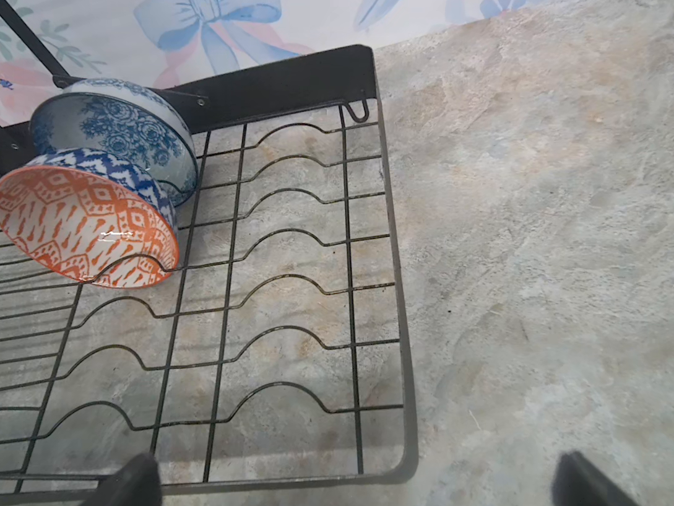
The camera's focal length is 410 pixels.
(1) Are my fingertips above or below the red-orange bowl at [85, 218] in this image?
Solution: Below
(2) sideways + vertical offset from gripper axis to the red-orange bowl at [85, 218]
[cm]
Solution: 20.2 cm left, then 4.0 cm down
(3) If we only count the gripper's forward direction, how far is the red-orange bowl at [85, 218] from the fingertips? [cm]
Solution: About 23.0 cm
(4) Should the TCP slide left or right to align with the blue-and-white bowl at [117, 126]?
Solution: Left
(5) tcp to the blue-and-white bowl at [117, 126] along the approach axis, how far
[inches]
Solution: About 11.9 in
